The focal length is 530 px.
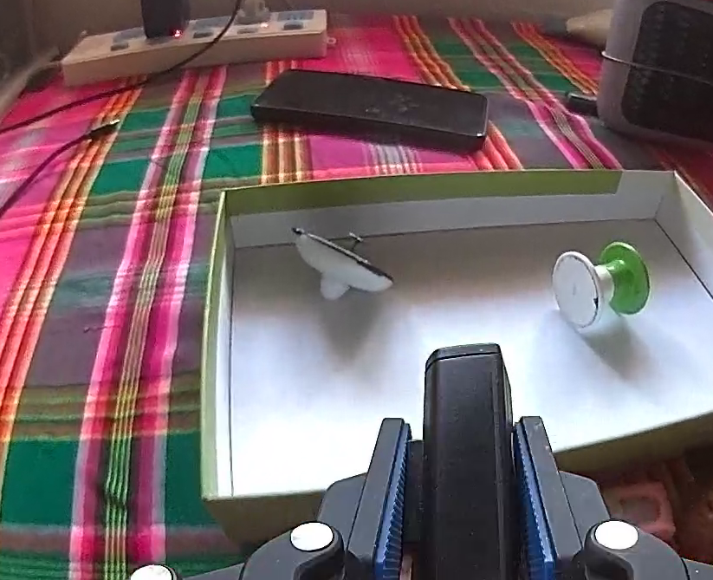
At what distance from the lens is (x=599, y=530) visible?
7.2 cm

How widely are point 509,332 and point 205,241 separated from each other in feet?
0.508

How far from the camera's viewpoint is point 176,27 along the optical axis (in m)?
0.431

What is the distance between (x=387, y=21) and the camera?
52.5cm

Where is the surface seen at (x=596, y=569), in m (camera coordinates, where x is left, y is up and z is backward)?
(-0.035, -0.043, -0.068)

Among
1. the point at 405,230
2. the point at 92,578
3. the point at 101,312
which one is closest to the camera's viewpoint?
the point at 92,578

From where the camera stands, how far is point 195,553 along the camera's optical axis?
158mm

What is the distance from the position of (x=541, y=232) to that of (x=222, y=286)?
0.529ft

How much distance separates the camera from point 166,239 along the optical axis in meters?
0.268

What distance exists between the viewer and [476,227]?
0.265 meters

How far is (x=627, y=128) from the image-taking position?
0.339m

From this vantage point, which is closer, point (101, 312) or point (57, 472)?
point (57, 472)

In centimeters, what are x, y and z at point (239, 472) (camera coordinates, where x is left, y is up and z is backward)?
(4.2, -6.2, -17.6)

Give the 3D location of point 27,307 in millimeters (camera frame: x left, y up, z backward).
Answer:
(169, -8, -235)

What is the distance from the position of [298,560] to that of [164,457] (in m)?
0.127

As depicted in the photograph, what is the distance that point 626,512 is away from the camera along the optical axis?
0.461ft

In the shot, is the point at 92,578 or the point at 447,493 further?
the point at 92,578

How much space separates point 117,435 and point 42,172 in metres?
0.226

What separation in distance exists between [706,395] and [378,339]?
145 millimetres

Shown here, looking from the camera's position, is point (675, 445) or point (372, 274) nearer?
point (675, 445)

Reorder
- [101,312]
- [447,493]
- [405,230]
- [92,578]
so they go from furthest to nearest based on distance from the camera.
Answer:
[405,230], [101,312], [92,578], [447,493]

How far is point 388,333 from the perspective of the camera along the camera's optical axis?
0.219 m

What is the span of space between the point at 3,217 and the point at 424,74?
0.339 m
